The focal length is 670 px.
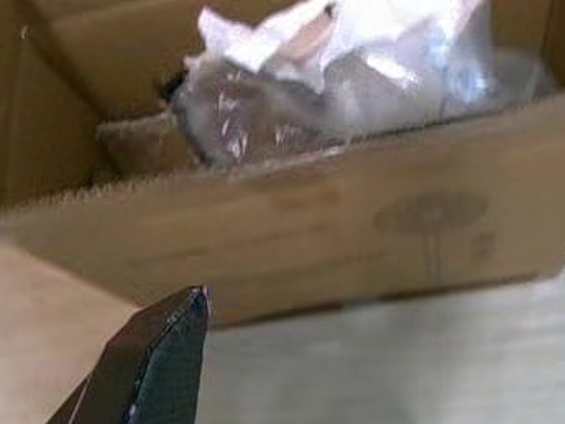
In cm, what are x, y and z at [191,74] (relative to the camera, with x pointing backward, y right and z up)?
(-43.7, -5.9, 8.8)

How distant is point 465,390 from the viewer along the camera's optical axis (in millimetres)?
648

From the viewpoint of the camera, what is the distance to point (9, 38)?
1.596 ft

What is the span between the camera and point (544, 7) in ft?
1.657

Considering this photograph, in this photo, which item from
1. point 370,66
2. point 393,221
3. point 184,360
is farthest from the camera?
point 393,221

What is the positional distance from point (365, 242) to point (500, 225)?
10.6 centimetres

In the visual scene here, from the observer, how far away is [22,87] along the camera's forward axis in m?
0.499

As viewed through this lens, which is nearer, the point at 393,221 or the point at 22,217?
the point at 22,217

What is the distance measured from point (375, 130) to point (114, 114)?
30.3cm

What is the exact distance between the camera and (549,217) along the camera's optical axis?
50.0cm

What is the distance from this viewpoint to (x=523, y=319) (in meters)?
0.657

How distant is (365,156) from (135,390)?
296 mm

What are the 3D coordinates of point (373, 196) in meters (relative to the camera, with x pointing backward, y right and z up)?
(-0.427, 0.058, 0.010)

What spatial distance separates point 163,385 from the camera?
88mm

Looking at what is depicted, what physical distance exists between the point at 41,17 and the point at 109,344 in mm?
476

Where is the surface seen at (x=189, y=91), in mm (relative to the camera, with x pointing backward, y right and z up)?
(-442, -61, 79)

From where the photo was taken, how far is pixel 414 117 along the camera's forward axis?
0.387 meters

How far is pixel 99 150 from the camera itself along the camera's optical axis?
2.016ft

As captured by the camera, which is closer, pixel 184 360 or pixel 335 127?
pixel 184 360

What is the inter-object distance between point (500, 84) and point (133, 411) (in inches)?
13.95

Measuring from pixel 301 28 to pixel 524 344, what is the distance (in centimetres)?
43.1

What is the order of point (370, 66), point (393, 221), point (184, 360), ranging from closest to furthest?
point (184, 360) < point (370, 66) < point (393, 221)

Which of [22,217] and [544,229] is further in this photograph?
[544,229]
